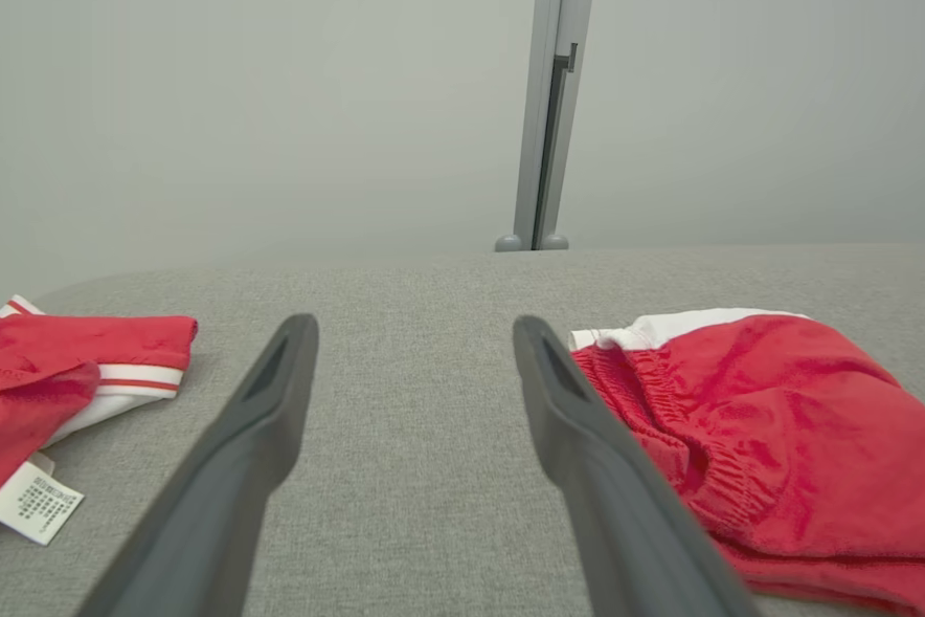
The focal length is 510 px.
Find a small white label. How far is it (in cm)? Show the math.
Position in the image: (35, 502)
Edge pixels: (4, 485), (63, 523)
Span in pixels = √((63 − 4)² + (523 − 485)²) = 70 px
Actual span ≈ 3.0 cm
Distance from the camera = focal length × actual span ÷ span in pixels = 510 × 3.0 ÷ 70 = 21.9 cm
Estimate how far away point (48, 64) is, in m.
0.610
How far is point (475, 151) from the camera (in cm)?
69.3
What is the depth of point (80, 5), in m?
0.579
